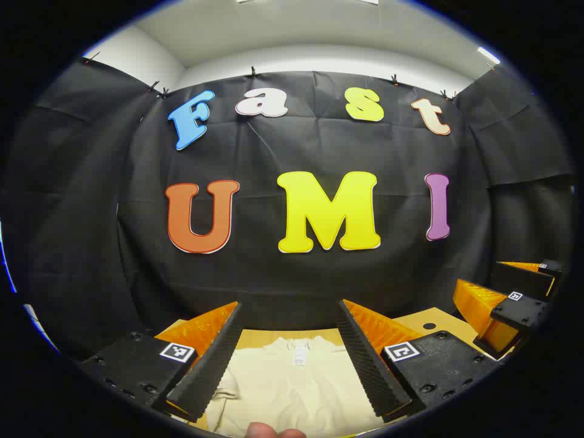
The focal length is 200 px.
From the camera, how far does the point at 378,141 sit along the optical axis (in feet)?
2.091

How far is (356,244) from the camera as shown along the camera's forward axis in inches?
23.46

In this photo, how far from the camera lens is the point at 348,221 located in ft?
1.974

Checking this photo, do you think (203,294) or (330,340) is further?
(203,294)

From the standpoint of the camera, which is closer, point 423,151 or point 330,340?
point 330,340

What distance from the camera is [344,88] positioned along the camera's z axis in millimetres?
663

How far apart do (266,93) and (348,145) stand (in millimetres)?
436

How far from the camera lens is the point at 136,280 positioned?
23.51 inches

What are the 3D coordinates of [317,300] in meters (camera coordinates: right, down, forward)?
(0.085, 0.306, 0.586)

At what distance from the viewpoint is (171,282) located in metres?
0.611

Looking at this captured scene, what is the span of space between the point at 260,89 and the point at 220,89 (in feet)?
0.665

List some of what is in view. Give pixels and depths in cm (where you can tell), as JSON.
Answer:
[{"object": "wooden table", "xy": [436, 320], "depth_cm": 48.3}, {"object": "cream garment", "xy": [296, 384]}, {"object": "small strip light", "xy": [488, 56]}]

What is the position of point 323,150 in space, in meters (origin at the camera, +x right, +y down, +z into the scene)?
(0.109, -0.272, 0.637)

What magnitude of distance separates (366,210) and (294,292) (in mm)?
386

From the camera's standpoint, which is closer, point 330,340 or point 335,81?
point 330,340

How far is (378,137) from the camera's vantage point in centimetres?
64.0

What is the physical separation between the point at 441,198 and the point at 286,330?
80.6cm

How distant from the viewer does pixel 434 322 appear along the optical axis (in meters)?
0.476
